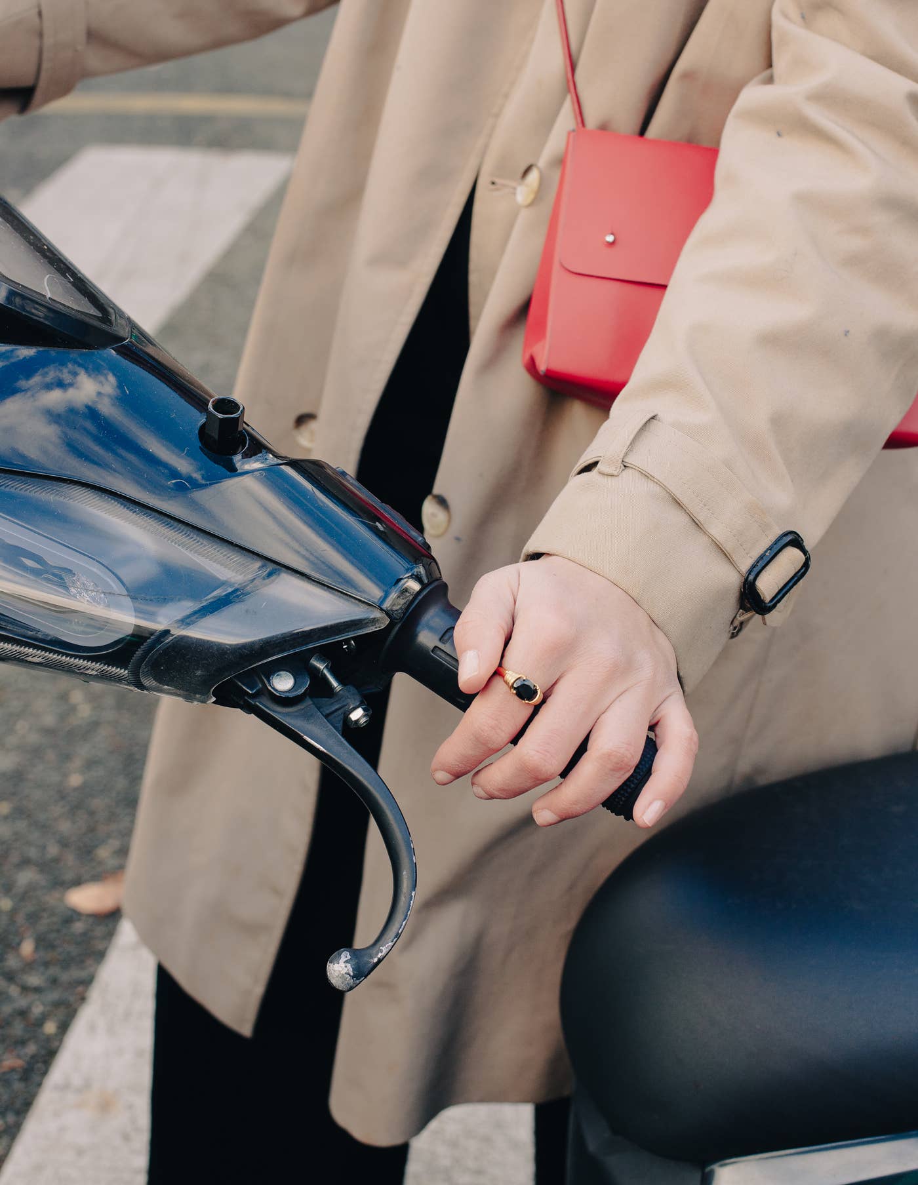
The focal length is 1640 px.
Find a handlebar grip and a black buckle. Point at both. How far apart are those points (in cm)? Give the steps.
Handlebar grip: at (442, 668), depth: about 71.4 cm
Black buckle: at (760, 567), depth: about 76.5 cm
Difference in the image plane: about 15.4 cm
Depth difference = 76.5 - 71.4 = 5.1 cm
Total distance = sqrt(difference in the image plane^2 + depth difference^2) = sqrt(15.4^2 + 5.1^2) = 16.2 cm
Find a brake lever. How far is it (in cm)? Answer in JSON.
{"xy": [372, 797], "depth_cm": 68.3}
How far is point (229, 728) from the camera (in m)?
1.096
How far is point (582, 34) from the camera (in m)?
0.847
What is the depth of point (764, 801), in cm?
88.8
